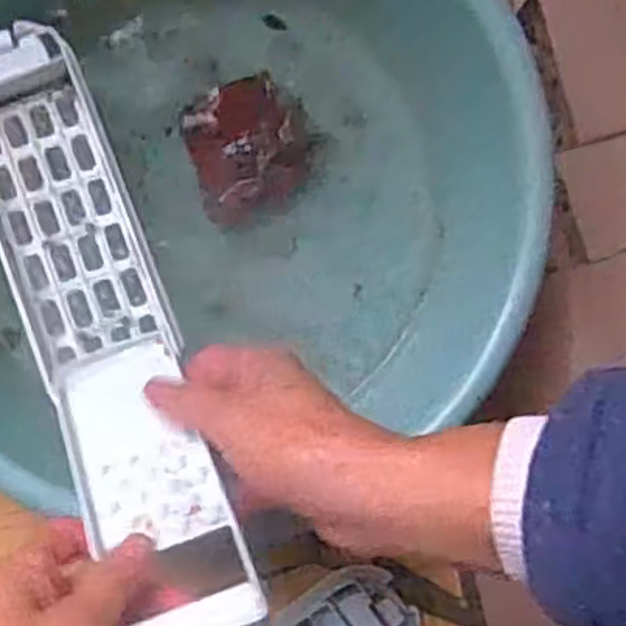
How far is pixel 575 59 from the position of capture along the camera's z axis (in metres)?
0.586

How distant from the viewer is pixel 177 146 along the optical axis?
52.5cm

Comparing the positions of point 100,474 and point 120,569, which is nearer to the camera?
point 120,569

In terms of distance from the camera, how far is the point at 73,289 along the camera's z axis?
44.7 cm

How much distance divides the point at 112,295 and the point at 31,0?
17.2cm

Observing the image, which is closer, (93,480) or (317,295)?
(93,480)

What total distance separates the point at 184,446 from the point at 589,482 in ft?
0.564

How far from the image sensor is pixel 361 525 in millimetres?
336

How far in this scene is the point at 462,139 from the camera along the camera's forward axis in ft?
1.770

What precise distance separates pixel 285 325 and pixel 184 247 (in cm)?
7.4

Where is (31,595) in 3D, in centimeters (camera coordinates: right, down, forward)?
(-10.3, 10.4, 32.3)

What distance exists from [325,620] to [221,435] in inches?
8.78

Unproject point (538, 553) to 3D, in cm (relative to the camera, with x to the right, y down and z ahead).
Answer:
(7.1, 7.8, 30.6)

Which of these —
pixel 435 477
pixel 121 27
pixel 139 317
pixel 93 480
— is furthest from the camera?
pixel 121 27

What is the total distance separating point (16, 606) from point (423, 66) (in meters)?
0.367

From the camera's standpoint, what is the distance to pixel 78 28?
0.500m

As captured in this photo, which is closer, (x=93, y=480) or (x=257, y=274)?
(x=93, y=480)

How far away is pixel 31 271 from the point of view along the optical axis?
0.445 m

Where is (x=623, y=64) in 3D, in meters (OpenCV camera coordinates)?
(0.181, -0.147, 0.594)

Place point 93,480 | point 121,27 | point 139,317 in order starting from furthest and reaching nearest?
point 121,27 > point 139,317 > point 93,480

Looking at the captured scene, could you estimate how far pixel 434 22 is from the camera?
53.1 cm

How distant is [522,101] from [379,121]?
10.4cm

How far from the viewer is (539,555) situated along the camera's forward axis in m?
0.306
